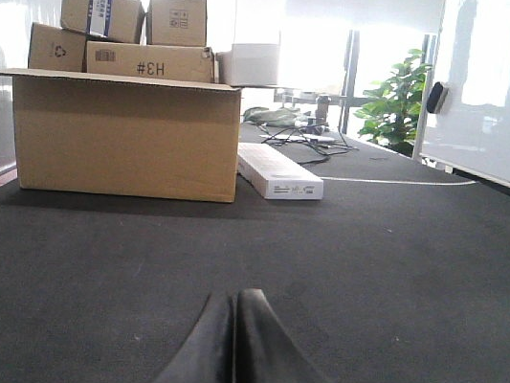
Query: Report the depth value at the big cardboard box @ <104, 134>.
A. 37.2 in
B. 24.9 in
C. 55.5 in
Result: A.
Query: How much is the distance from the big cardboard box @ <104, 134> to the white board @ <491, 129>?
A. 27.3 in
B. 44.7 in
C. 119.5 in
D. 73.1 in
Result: B.
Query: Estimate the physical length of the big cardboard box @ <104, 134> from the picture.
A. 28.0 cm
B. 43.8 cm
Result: B.
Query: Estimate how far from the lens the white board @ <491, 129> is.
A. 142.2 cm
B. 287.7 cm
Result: A.
